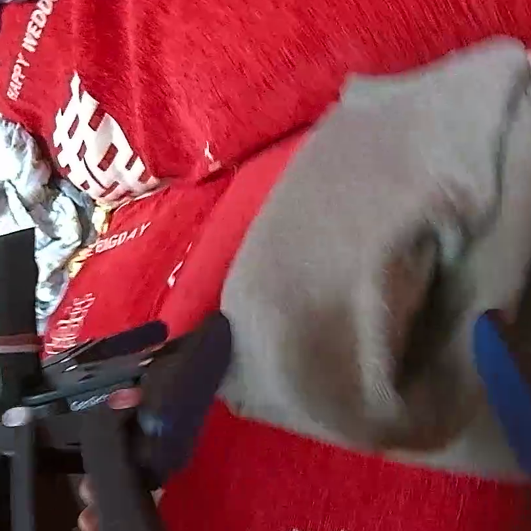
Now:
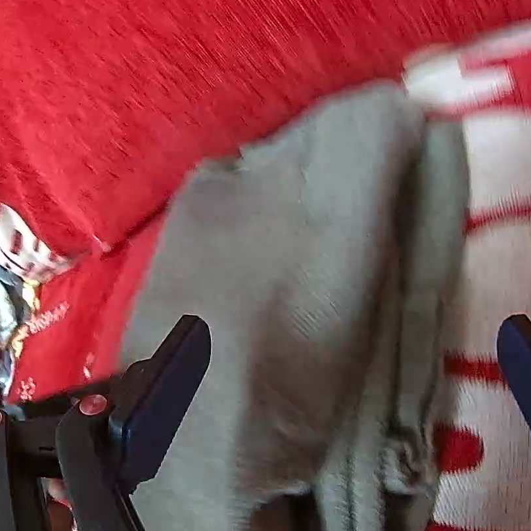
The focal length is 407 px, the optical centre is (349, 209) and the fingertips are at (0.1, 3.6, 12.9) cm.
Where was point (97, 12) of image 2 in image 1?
out of view
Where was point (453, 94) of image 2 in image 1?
out of view
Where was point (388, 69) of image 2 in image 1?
out of view
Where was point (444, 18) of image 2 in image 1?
out of view
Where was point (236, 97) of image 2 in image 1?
[419, 22]
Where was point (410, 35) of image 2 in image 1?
out of view
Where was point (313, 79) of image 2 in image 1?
[485, 21]
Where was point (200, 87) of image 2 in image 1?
[391, 7]
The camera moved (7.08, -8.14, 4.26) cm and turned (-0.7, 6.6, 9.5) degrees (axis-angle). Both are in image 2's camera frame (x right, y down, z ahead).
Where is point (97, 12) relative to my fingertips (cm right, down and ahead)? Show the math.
Same point in image 1: out of view, so can't triangulate
Estimated depth ~ 21.2 cm
Right of the camera ~ -17.0 cm
Down from the camera ~ -13.4 cm
Offset = (right, down, depth) - fingertips = (-17.0, -13.4, 21.2) - (0.1, 3.6, 12.9) = (-17.1, -17.0, 8.3) cm
Would closing now pinch that exact spot? no
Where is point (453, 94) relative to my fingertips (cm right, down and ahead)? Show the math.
Same point in image 1: out of view, so can't triangulate
Estimated depth ~ 23.7 cm
Right of the camera ~ 6.4 cm
Down from the camera ~ -7.1 cm
Offset = (right, down, depth) - fingertips = (6.4, -7.1, 23.7) - (0.1, 3.6, 12.9) = (6.3, -10.7, 10.8) cm
Would closing now pinch that exact spot? no
